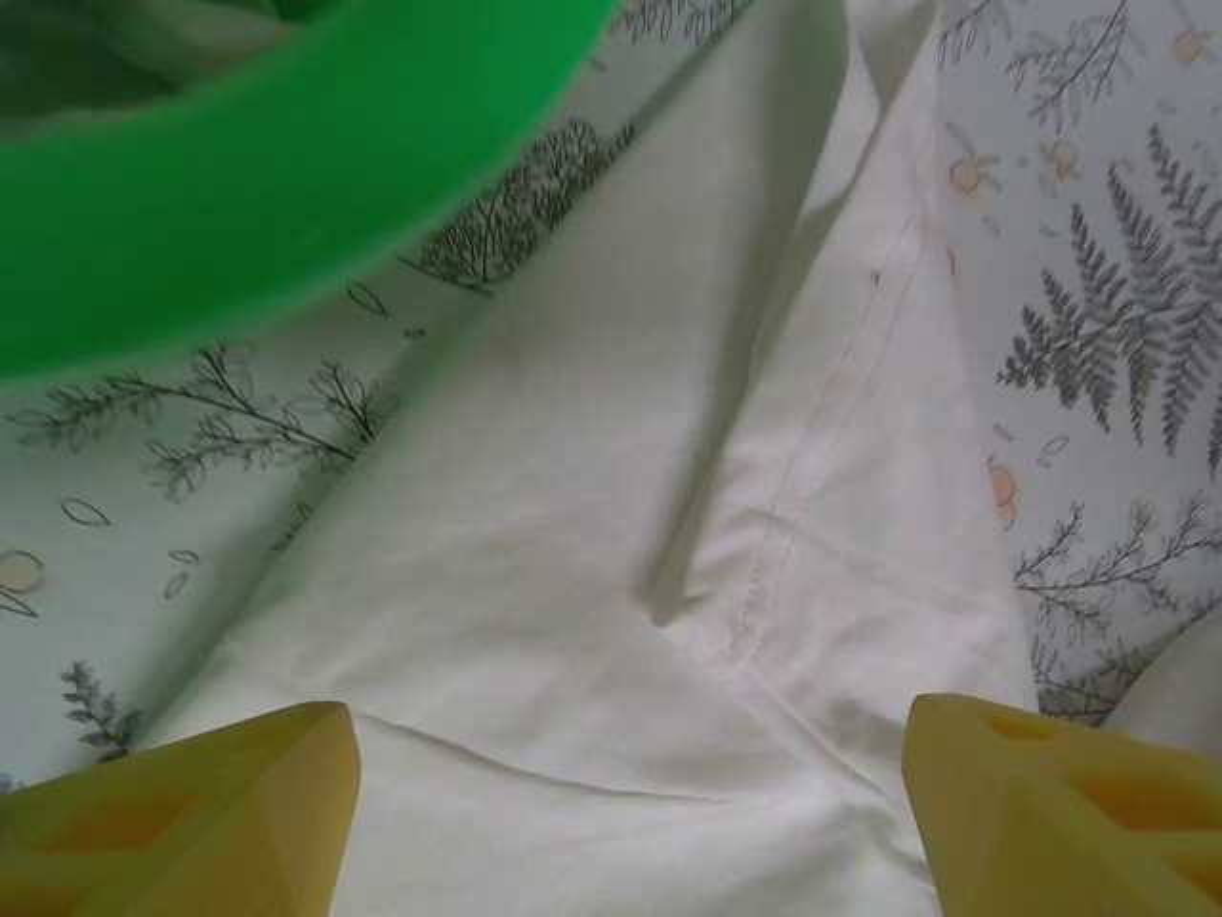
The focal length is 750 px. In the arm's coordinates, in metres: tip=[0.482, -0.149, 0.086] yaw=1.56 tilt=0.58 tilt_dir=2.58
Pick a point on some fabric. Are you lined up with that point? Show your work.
Fabric: pixel (625, 610)
Spot straight below the gripper: (529, 634)
Offset right in the picture ~ 0.021 m
Offset up in the picture ~ 0.003 m
Picture right, in the arm's axes = (cos(yaw), sin(yaw)) = (cos(1.56), sin(1.56)) = (0.011, 1.000)
Picture up, in the arm's axes = (-sin(yaw), cos(yaw)) = (-1.000, 0.011)
Move = offset right * picture right + offset up * picture up = 0.021 * (0.011, 1.000) + 0.003 * (-1.000, 0.011) = (-0.003, 0.021) m
New position = tip + move = (0.482, -0.149) + (-0.003, 0.021) = (0.479, -0.128) m
Distance to move = sqrt((-0.003)**2 + 0.021**2) = 0.021 m
Lined up (within 0.02 m)? 0.021 >= 0.02, so no
